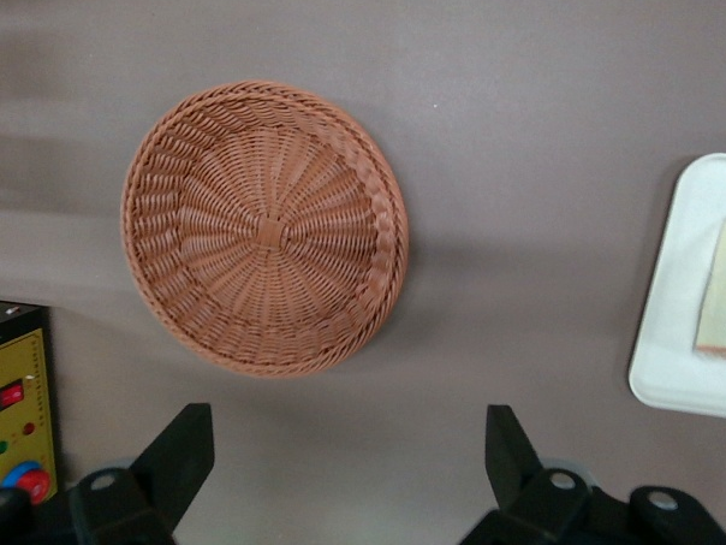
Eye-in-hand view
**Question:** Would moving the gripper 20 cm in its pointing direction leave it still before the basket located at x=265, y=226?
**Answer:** yep

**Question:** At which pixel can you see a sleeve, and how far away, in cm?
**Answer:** not found

